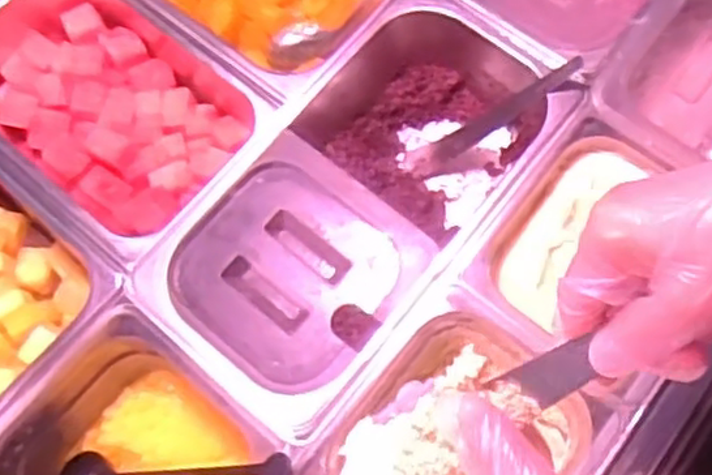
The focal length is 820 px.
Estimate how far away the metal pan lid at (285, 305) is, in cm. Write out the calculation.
Opposite edges: (366, 188), (213, 379)
Real size ≈ 17.1 cm
Apparent size = √((366 - 213)² + (379 - 188)²) = 245 px
Depth = focal length · real size / apparent size = 820 · 17.1 / 245 = 57.2 cm
